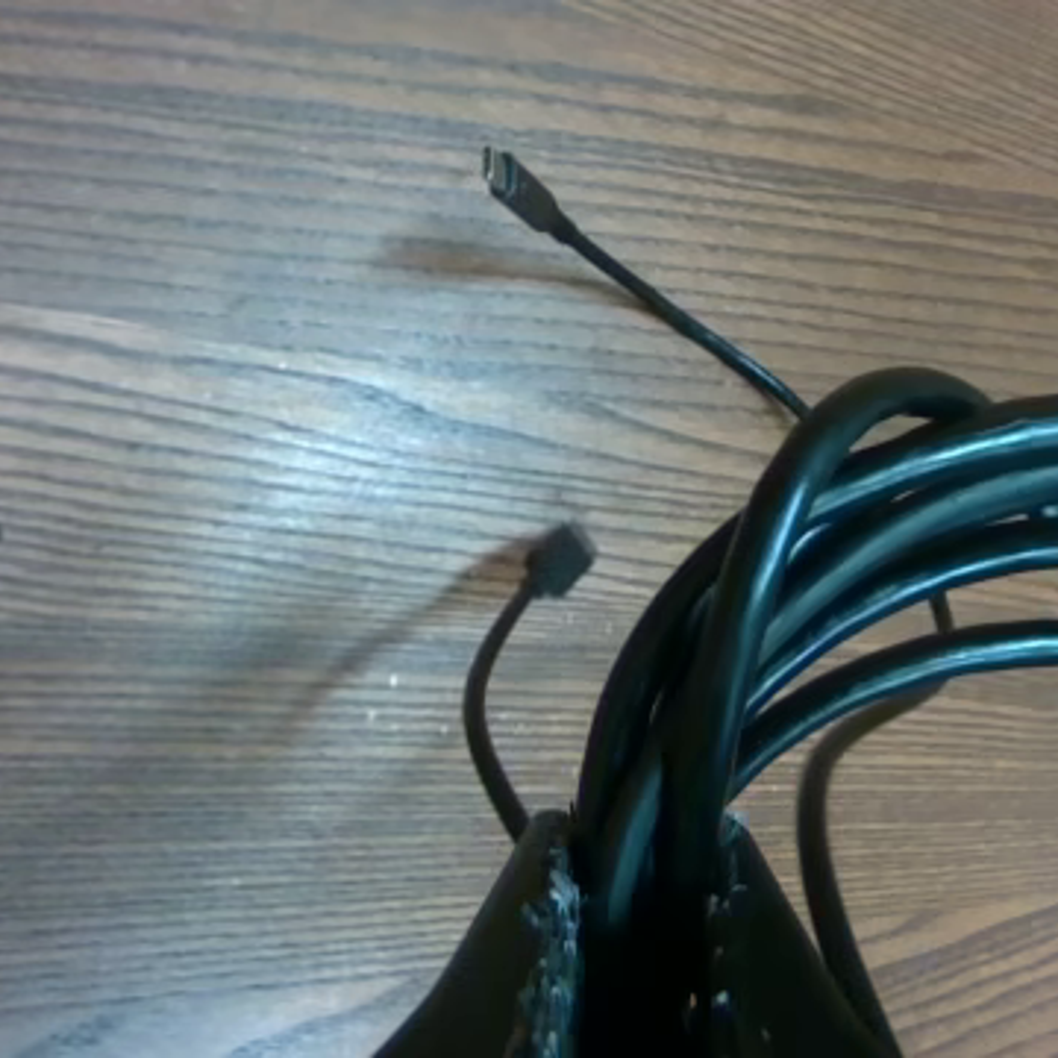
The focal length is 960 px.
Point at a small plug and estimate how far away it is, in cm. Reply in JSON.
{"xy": [559, 556], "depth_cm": 28.0}
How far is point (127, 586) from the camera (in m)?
0.23
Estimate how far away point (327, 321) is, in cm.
25.3
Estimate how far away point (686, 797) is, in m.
0.08
